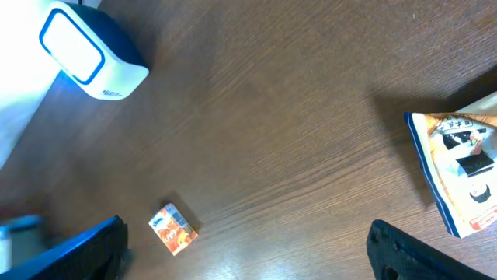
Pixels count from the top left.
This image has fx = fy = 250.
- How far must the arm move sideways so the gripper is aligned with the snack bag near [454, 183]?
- My estimate is 18.1cm right.
